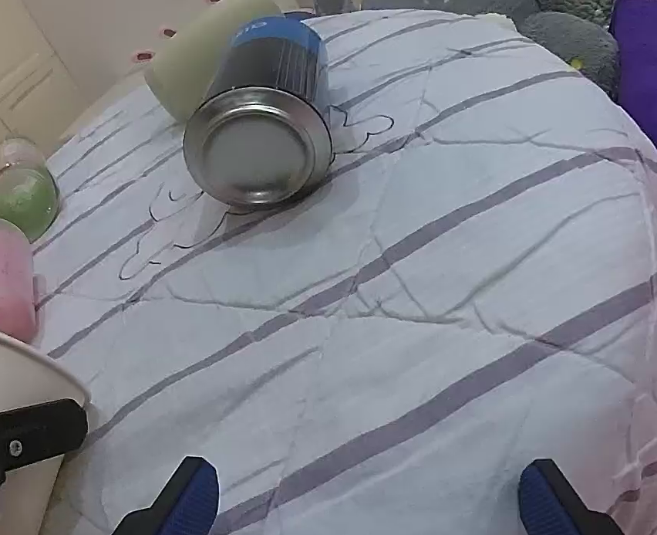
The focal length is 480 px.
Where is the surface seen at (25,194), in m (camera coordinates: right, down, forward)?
(-0.230, -0.064, 0.309)

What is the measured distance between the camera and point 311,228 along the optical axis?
19.7 cm

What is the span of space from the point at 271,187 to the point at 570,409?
15.0 centimetres

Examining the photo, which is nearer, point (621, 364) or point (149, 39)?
point (621, 364)

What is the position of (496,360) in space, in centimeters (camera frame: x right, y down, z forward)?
(4.8, 2.6, 12.8)

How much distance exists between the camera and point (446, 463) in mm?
114

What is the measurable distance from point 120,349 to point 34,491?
74 millimetres

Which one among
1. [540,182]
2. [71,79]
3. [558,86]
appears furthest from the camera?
[71,79]

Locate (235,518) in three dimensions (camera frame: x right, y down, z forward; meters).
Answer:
(-0.028, 0.071, 0.122)

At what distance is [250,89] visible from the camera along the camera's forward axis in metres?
0.183

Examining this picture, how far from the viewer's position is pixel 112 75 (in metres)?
1.736

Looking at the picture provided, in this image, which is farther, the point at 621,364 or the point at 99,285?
the point at 99,285

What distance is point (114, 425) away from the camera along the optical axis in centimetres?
16.3

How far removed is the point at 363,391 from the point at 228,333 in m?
0.061

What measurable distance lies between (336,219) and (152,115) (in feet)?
0.923

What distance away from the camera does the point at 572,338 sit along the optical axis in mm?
126

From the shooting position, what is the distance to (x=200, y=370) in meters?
0.165

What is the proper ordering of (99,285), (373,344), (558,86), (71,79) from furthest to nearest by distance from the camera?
(71,79)
(99,285)
(558,86)
(373,344)

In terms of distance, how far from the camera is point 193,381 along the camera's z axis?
0.163 meters

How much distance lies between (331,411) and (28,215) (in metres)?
0.308

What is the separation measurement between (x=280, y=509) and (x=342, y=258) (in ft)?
0.303

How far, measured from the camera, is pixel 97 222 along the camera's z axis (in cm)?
29.0

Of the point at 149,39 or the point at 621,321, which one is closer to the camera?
the point at 621,321
